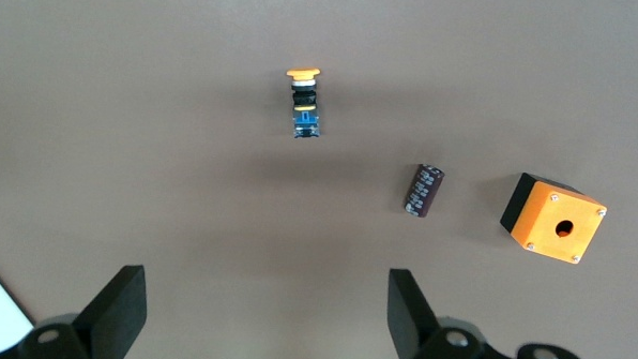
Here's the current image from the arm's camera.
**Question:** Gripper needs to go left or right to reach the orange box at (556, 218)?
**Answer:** To grasp the orange box at (556, 218), the jaws have to slide right.

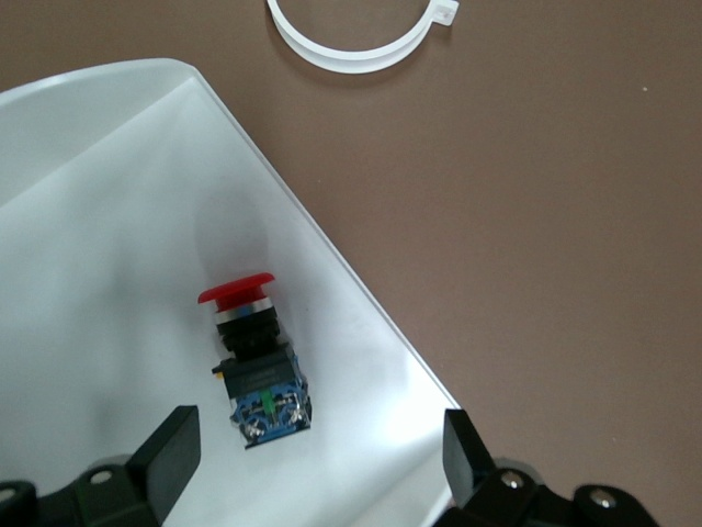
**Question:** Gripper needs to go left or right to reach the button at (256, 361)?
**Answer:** To grasp the button at (256, 361), the jaws have to slide left.

